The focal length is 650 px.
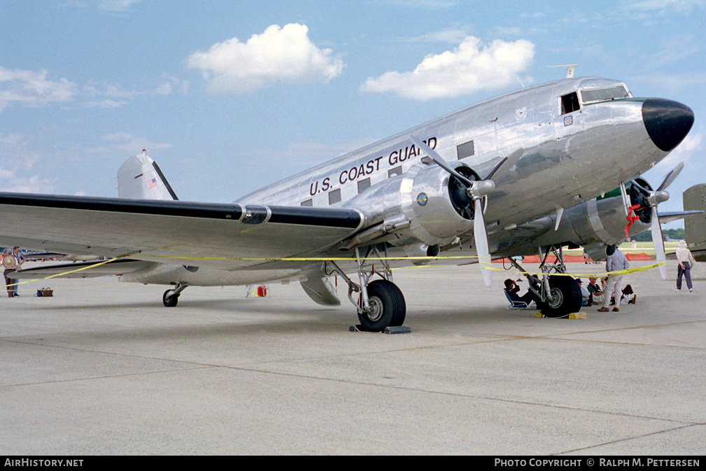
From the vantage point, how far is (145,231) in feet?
31.6

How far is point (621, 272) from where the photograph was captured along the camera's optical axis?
13477mm

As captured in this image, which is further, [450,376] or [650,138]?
[650,138]

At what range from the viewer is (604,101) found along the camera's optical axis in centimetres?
968

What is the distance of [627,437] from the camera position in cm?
395

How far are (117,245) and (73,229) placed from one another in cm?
139

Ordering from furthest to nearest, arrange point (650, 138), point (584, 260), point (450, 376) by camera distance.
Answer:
1. point (584, 260)
2. point (650, 138)
3. point (450, 376)

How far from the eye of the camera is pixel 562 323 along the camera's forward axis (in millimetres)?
11500

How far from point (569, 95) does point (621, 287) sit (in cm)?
683

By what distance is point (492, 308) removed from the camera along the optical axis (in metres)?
15.2

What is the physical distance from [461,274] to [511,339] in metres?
31.8

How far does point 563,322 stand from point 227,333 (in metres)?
6.03

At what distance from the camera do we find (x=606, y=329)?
10398 mm

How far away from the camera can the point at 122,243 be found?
10367 mm

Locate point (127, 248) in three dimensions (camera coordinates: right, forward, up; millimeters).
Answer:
(-3770, 10797, -211)

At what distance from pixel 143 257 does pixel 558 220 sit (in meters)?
7.55

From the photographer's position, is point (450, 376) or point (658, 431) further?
point (450, 376)

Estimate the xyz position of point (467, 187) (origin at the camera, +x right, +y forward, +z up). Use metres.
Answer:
(1.70, 9.59, 0.71)

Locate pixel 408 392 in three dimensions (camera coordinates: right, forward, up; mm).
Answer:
(481, 5539, -1352)

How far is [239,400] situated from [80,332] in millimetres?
6831

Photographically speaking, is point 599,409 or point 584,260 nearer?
point 599,409

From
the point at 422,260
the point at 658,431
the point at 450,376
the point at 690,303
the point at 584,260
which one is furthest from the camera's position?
the point at 584,260

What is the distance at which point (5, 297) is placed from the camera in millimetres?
21969
